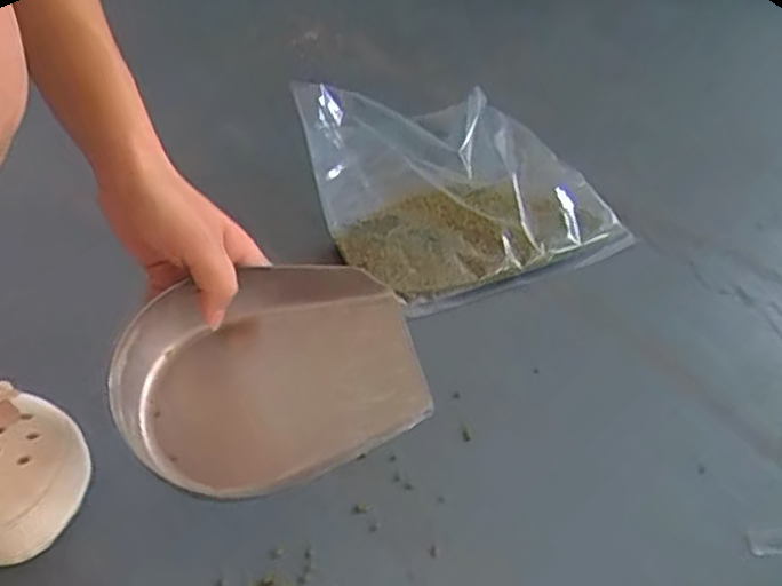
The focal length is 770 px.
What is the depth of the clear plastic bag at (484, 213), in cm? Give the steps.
Edges: (328, 232), (632, 234)
Real span ~ 28.9 cm
Span in pixels = sqrt((632 - 328)**2 + (234 - 232)**2) = 304 px
Depth = focal length * real span / span in pixels = 770 * 28.9 / 304 = 73.2 cm
